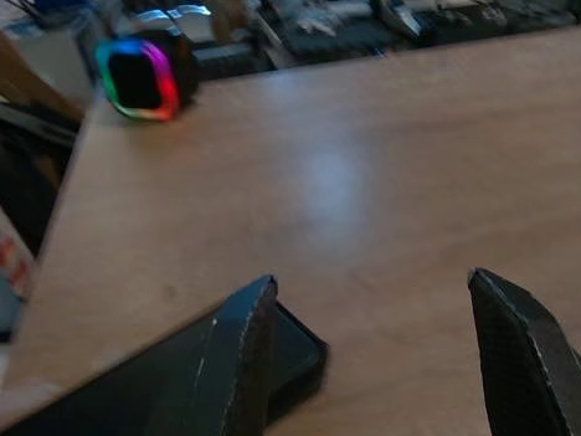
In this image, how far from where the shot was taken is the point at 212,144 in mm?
471

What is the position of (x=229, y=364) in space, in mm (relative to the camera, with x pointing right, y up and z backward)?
(-9, -22, -76)

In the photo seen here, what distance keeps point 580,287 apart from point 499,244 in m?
0.052

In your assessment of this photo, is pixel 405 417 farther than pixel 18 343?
No

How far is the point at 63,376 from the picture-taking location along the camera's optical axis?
0.256 m

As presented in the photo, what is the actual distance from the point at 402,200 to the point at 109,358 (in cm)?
20.5

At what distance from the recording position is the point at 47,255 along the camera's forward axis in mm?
358

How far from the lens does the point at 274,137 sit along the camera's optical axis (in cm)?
46.8

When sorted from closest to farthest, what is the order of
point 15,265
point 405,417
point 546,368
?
point 546,368
point 405,417
point 15,265

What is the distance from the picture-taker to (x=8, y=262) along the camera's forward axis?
1316mm

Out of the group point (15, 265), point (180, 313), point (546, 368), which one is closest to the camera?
point (546, 368)

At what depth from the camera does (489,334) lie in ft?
0.301

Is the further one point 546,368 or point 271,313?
point 271,313

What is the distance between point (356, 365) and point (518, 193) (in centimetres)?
18.3

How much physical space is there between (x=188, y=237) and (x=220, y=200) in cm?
4.8

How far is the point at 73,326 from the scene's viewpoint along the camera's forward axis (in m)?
0.289

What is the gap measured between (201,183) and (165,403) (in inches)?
13.57

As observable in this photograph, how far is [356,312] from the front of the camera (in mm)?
261

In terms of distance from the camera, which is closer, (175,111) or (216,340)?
(216,340)

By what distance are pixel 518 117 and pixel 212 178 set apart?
0.881 feet

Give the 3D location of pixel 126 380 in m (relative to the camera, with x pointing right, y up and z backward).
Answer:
(-0.076, -0.076, -0.246)

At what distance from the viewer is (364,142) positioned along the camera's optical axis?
436 millimetres

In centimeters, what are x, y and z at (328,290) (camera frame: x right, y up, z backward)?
(2.1, -3.9, -27.9)
